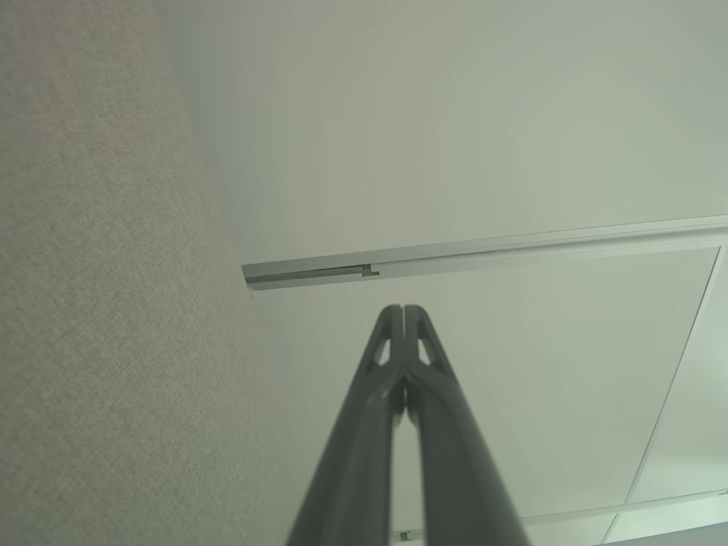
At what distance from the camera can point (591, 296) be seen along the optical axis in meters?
0.77

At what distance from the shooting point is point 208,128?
24.83 inches

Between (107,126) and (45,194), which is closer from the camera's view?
(45,194)

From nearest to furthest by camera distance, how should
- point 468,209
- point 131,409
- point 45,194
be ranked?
point 45,194 → point 131,409 → point 468,209

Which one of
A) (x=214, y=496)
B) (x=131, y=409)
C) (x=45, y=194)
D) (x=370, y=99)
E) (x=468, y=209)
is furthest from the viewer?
(x=468, y=209)

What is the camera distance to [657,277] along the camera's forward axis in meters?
0.74

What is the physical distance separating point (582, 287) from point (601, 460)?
662mm

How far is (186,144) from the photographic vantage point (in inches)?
12.57

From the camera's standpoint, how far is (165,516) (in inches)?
9.04

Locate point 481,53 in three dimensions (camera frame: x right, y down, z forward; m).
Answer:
(0.185, -0.348, 0.572)

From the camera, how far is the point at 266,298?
788 millimetres

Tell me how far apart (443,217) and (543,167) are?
8.02 inches

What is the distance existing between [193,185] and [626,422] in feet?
3.95

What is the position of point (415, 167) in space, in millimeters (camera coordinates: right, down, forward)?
(92, -188, 656)

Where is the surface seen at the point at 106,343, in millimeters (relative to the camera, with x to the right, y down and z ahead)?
(-134, 37, 205)

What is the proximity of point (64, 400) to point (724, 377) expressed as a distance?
1.33m

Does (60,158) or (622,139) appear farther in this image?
(622,139)

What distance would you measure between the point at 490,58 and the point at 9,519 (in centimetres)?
70.0

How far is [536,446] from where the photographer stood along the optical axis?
99.1 centimetres

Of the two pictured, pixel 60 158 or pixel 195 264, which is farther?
pixel 195 264

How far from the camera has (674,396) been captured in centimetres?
89.5

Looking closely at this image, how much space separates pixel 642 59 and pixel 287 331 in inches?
32.88

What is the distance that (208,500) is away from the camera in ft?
0.91
